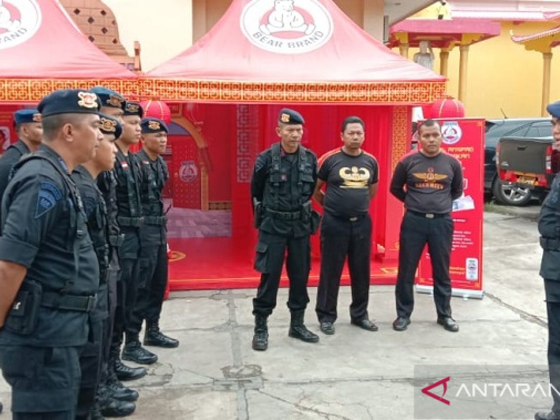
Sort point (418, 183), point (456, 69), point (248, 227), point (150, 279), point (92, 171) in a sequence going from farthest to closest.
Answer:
point (456, 69)
point (248, 227)
point (418, 183)
point (150, 279)
point (92, 171)

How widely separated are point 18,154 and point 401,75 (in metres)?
3.73

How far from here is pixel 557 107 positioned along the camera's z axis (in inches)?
129

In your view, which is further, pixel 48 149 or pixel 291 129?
pixel 291 129

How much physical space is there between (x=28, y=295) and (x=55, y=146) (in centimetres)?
61

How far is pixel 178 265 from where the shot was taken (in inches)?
288

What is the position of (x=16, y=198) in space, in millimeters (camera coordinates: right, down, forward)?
(-995, -44, 2236)

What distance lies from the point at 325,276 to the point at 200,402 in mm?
1793

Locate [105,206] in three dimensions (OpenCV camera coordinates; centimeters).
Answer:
(-95, -2, 324)

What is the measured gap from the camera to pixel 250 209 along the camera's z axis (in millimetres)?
9117

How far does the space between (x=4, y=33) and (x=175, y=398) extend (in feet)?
13.3

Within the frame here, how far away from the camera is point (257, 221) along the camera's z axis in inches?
188

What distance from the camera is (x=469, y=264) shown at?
6.11 m

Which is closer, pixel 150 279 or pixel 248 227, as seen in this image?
pixel 150 279

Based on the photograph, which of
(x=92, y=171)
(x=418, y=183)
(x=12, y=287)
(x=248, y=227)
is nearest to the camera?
(x=12, y=287)

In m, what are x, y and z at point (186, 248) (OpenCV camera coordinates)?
(-1.32, 0.54, 8.31)

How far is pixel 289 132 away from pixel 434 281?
6.34 ft

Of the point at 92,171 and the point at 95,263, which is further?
the point at 92,171

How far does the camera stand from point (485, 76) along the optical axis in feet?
68.9

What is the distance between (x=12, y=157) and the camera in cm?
387

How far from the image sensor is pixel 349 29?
6500mm

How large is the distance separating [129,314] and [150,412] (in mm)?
821

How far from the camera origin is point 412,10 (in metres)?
9.37
